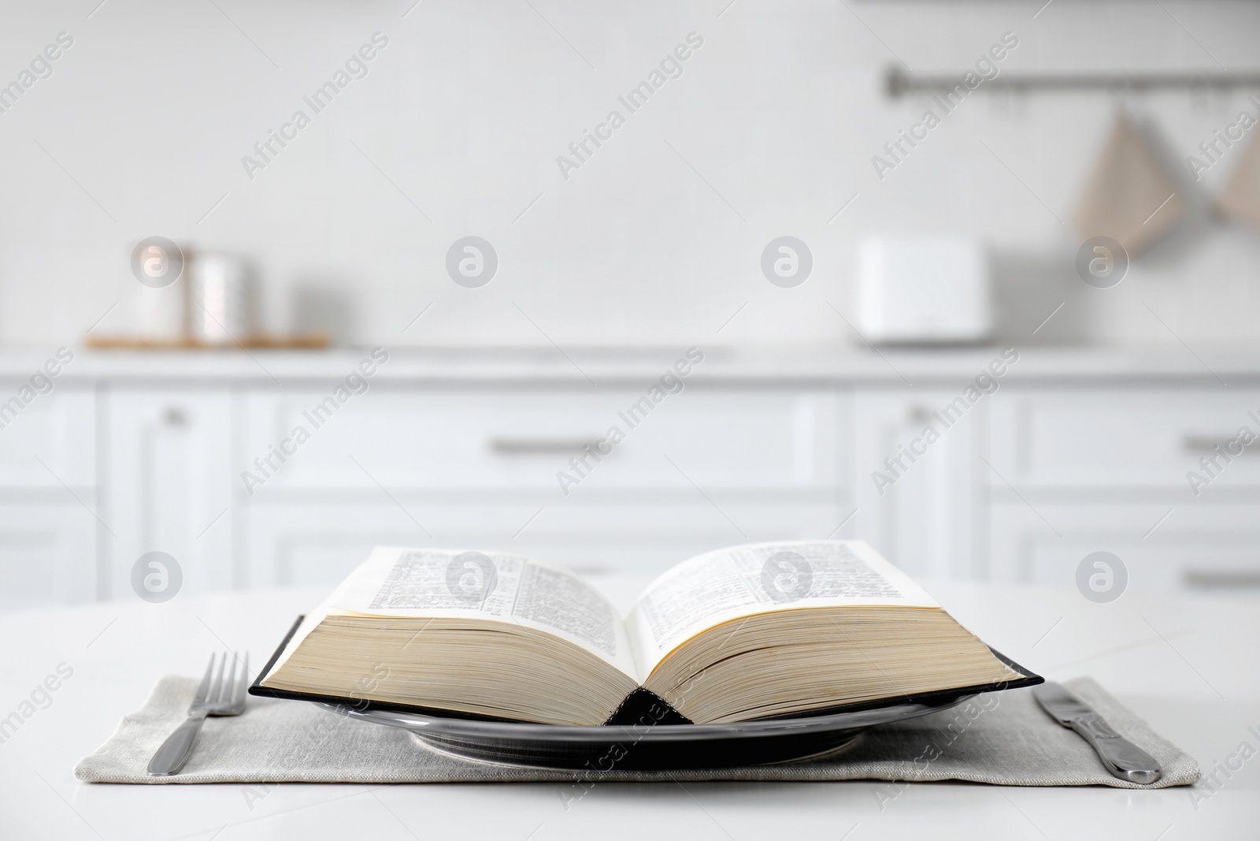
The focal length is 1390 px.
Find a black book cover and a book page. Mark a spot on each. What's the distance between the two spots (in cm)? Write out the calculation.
Black book cover: pixel (646, 697), depth ≈ 57.4 cm
Book page: pixel (479, 597), depth ≈ 58.4 cm
Offset across the image ≈ 8.1 cm
Depth offset = 58.4 − 57.4 = 1.0 cm
Straight-line distance = √(offset across the image² + depth offset²) = √(8.1² + 1.0²) = 8.2 cm
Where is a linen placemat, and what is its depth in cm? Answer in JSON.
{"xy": [400, 758], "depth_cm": 54.7}
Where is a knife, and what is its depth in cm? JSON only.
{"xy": [1098, 734], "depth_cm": 56.8}
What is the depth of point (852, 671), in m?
0.54
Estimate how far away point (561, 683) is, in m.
0.54
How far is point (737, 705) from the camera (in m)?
0.54
